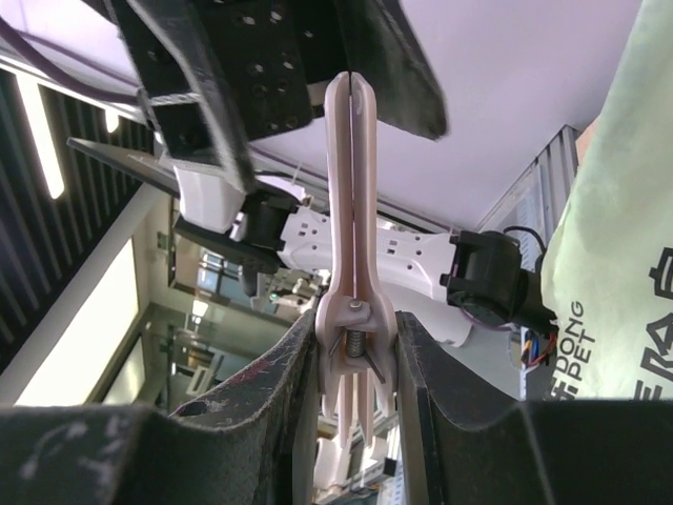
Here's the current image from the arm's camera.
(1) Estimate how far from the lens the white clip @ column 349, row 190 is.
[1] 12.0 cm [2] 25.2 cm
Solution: 1
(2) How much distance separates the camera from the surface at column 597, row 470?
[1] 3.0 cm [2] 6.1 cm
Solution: 1
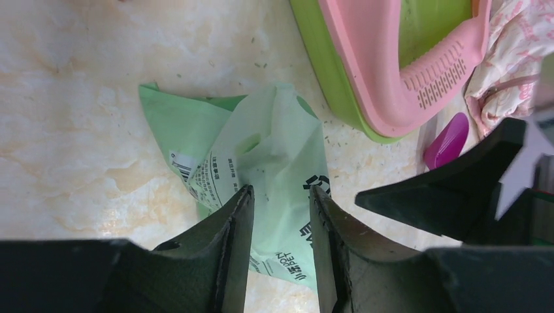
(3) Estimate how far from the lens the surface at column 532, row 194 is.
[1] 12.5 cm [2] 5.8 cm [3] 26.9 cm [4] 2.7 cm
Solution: 1
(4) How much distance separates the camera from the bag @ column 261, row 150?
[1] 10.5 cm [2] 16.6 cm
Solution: 2
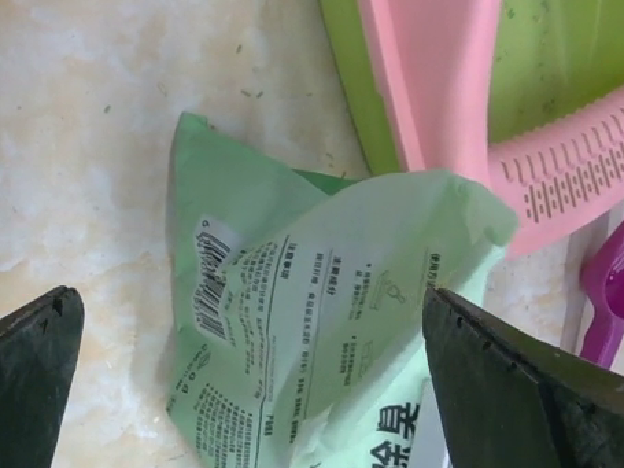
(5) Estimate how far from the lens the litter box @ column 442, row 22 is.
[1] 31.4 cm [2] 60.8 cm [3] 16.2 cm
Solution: 1
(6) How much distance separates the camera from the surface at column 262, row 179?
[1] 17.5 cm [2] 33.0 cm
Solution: 2
